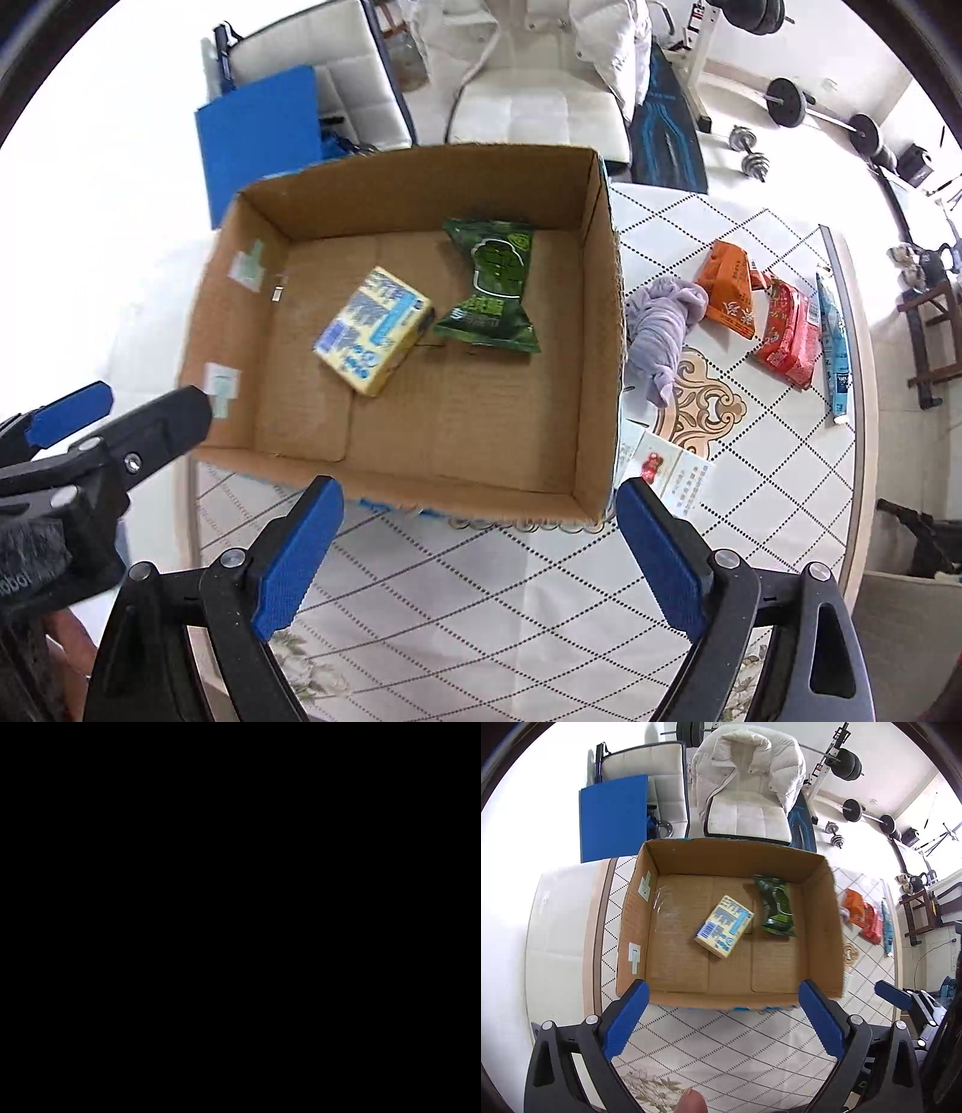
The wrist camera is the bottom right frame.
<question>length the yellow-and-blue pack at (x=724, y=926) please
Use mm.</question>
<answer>~97 mm</answer>
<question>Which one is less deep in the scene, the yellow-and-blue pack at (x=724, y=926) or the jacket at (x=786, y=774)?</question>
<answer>The yellow-and-blue pack</answer>
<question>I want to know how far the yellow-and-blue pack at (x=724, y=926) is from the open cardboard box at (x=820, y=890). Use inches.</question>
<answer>~7.8 in</answer>
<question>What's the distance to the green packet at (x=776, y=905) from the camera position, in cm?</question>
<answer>~31.5 cm</answer>
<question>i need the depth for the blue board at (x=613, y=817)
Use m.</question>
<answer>~0.541 m</answer>
